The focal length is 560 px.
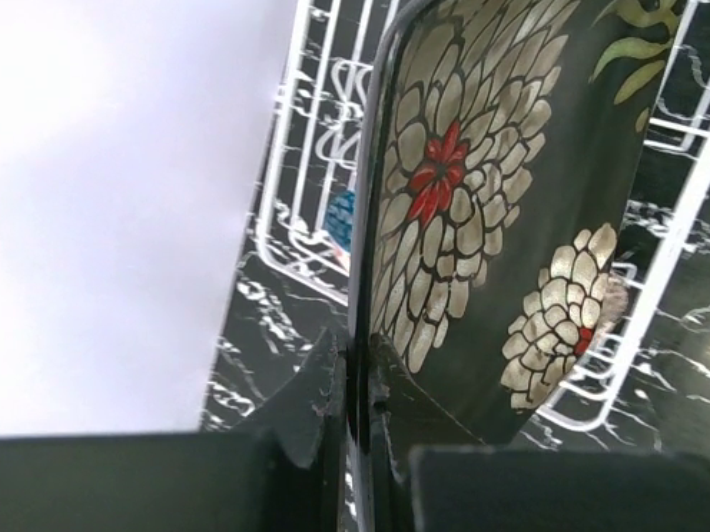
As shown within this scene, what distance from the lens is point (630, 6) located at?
0.626 ft

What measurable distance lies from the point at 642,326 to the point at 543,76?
0.31m

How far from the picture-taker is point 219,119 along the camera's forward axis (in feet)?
1.84

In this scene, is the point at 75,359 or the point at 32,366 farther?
the point at 75,359

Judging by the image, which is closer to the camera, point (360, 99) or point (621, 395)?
point (621, 395)

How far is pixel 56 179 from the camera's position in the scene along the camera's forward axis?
1.503 ft

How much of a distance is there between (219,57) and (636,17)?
16.38 inches

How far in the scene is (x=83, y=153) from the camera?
467 millimetres

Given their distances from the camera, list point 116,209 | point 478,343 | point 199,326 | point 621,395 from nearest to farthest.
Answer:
point 478,343 < point 621,395 < point 116,209 < point 199,326

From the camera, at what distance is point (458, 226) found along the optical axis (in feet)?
0.56

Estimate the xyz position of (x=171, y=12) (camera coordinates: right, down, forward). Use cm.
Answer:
(-15.4, -21.3, 46.7)

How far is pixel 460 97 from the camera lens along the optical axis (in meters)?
0.14

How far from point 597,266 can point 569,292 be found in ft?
0.06

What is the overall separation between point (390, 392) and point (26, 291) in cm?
48.1

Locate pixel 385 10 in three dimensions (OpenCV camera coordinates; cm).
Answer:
(2.8, -23.5, 51.0)

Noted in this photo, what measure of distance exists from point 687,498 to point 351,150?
54.1 centimetres

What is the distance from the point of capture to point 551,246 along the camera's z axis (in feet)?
0.81

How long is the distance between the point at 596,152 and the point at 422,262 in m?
0.12

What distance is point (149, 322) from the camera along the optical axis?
61.7 cm

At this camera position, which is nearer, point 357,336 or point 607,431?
point 357,336

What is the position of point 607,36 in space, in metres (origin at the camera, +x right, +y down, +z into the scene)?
(0.089, -0.081, 0.193)

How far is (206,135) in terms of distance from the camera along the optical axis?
0.56 m

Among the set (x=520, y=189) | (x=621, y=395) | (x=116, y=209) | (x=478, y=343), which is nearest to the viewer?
(x=520, y=189)
